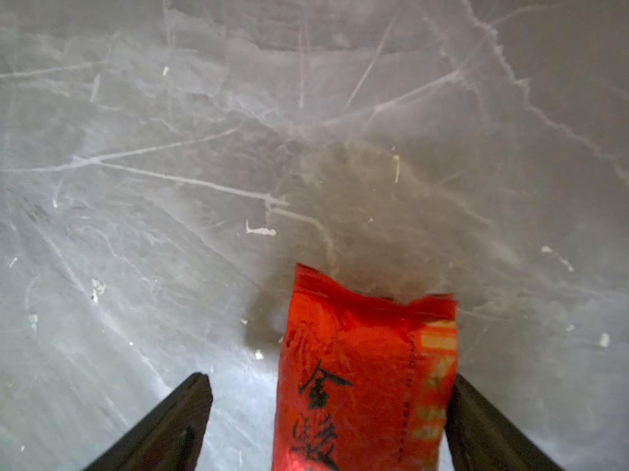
Input: does the camera sit more than 50 mm from the spot at pixel (240, 333)
A: No
B: Yes
Output: B: Yes
Input: Depth estimate for the spot at pixel (483, 96), please.
A: 192 mm
B: 18 mm
C: 40 mm
D: 87 mm
Output: D: 87 mm
Input: I want to know how far the spot at pixel (483, 96) is from the spot at pixel (412, 223).
A: 27 mm
B: 45 mm
C: 10 mm
D: 16 mm
Output: B: 45 mm
